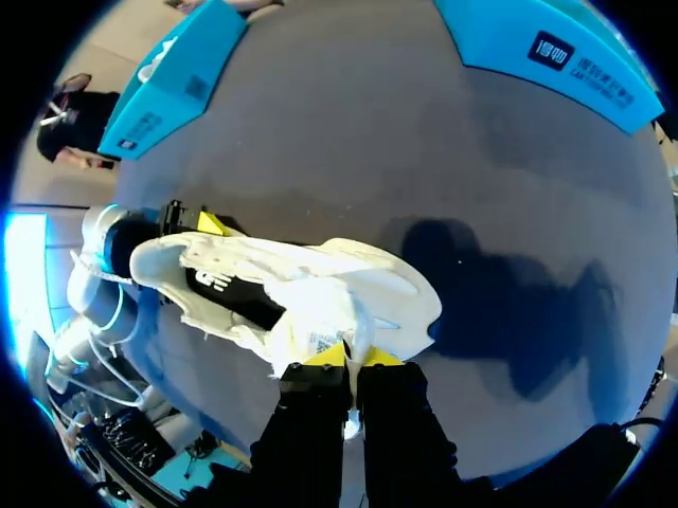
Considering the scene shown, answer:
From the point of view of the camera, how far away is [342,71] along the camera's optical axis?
204 millimetres

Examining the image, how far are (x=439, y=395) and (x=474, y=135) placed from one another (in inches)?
10.72

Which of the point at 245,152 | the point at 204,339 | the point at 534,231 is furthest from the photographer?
the point at 204,339

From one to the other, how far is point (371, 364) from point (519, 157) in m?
0.24

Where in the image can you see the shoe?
[255, 279]

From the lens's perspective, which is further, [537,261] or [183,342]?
[183,342]

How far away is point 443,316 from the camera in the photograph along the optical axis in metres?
0.19

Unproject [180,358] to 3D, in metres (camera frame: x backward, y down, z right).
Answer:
(-0.293, 0.183, -0.325)

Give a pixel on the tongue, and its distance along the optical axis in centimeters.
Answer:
(319, 333), 12.3 centimeters

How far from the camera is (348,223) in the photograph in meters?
0.21

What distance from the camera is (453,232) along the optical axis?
18.8 cm

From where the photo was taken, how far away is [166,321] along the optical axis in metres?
0.30

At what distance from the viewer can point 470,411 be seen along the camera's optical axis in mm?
185

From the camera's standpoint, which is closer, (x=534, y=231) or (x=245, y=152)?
(x=534, y=231)

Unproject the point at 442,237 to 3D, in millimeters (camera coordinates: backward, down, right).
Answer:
(-190, -21, 80)

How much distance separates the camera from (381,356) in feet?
0.34

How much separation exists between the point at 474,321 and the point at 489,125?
0.667 ft

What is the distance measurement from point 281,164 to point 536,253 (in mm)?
287

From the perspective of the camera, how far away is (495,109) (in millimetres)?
167
